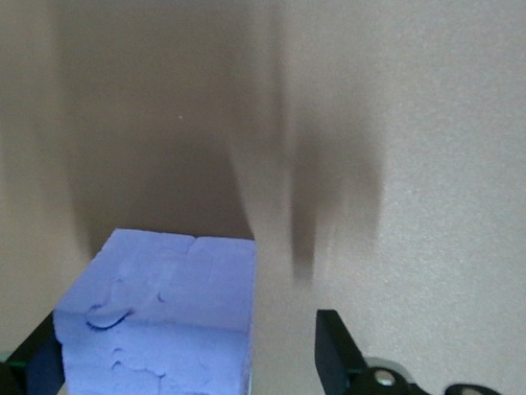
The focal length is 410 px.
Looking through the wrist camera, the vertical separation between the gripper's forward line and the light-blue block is 2.3cm up.
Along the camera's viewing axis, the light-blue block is 11.9cm out.
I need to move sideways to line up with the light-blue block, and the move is 1.0cm left.
